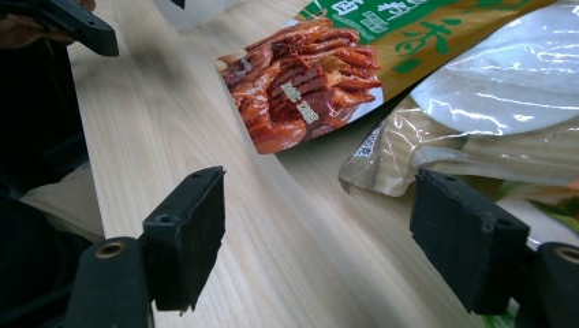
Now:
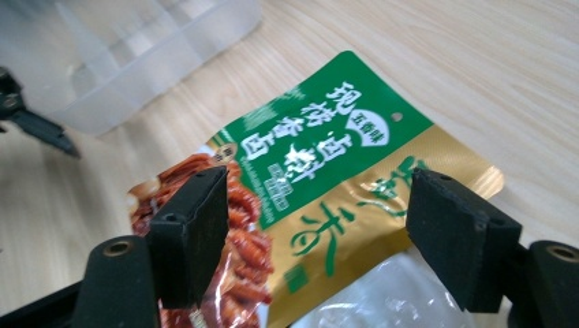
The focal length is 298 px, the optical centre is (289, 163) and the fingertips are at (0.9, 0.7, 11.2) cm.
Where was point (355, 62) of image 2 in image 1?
out of view
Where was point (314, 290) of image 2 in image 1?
[432, 63]
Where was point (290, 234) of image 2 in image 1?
[393, 44]
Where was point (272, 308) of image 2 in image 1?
[386, 87]
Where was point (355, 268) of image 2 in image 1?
[470, 42]
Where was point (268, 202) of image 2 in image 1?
[366, 31]
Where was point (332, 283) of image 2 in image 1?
[449, 55]
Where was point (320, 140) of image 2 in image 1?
out of view
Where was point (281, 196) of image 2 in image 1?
[379, 27]
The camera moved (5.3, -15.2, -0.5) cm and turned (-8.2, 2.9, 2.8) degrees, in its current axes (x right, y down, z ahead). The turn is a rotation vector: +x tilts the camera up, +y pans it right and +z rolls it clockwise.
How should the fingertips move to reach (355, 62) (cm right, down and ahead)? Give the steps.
Match in image 1: out of view, so can't triangulate
Depth ≈ 24.4 cm
Right of the camera ≈ 5.5 cm
Down from the camera ≈ -8.4 cm
From the fingertips = (right, down, depth) − fingertips = (5.5, -8.4, 24.4) − (0.9, 0.7, 11.2) = (4.6, -9.1, 13.2) cm
Is that point where the fingertips would close? no
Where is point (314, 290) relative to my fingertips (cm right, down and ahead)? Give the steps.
Match in image 1: (432, 63)
Lens distortion: small
With the camera's turn undone = (432, 63) rotated by (8.2, -2.9, -2.8) degrees = (416, 9)
Parallax in y = 9 − 290 = -281 px
Pixels from centre = 9 − 163 = -154 px
Depth = (focal length × move down − pixels from centre × move ahead) / parallax = (298 × (-15.2) − (-154) × (-0.5)) / (-281) = (-4529.6 − 77) / (-281) = -4606.6 / (-281) = 16.4 cm
Right of the camera = (x − centre x) × depth / focal length = (314 − 289) × 16.4 / 298 = 1.4 cm
Down from the camera = (y − centre y) × depth / focal length = (290 − 163) × 16.4 / 298 = 7.0 cm
From the fingertips = (right, down, depth) − fingertips = (1.4, 7.0, 16.4) − (0.9, 0.7, 11.2) = (0.5, 6.3, 5.2) cm
Is that point where the fingertips would close? no
